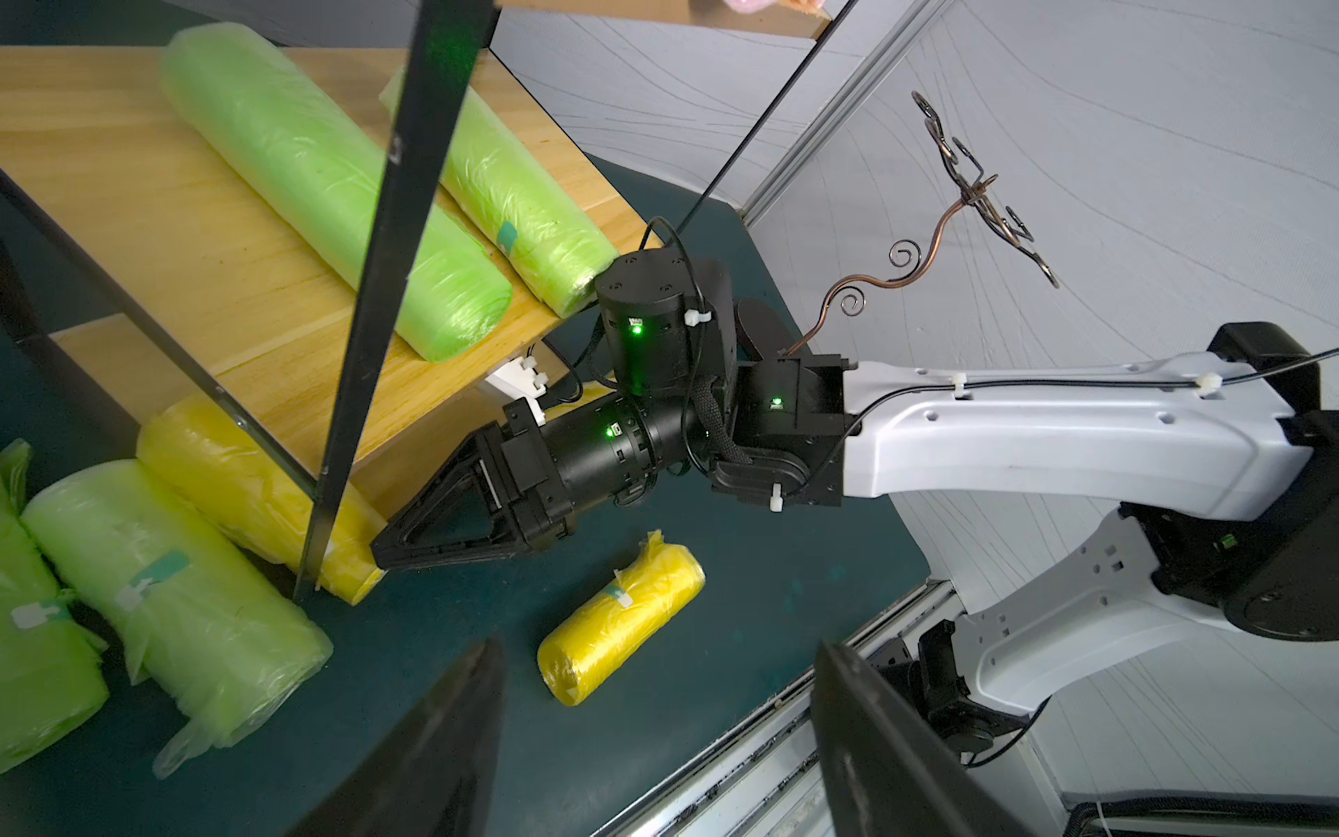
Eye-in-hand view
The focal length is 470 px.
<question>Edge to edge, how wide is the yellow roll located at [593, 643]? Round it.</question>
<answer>5 centimetres.</answer>
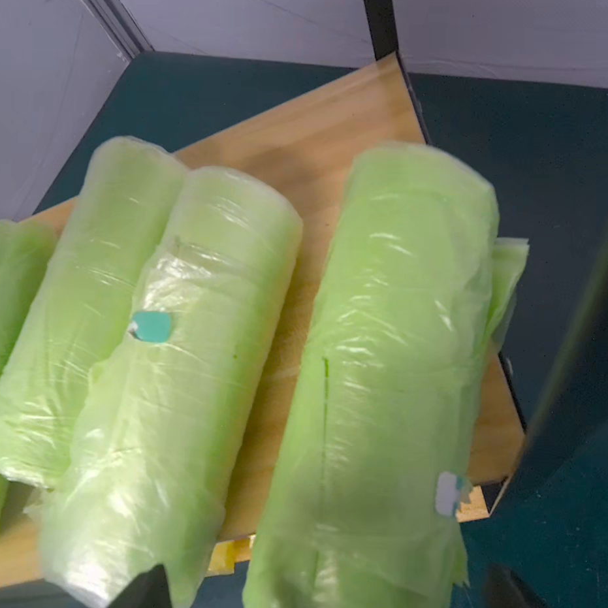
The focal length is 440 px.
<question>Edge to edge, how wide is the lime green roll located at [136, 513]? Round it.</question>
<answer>5 centimetres.</answer>
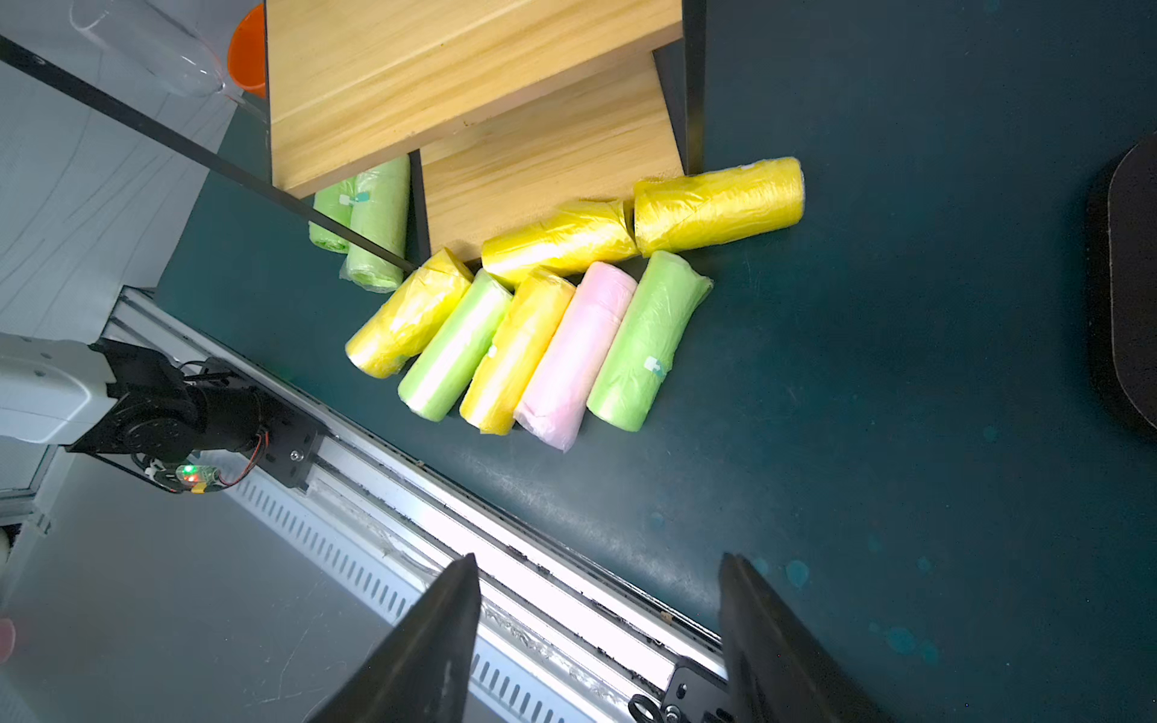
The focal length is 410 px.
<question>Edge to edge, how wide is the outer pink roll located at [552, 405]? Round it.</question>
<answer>5 centimetres.</answer>
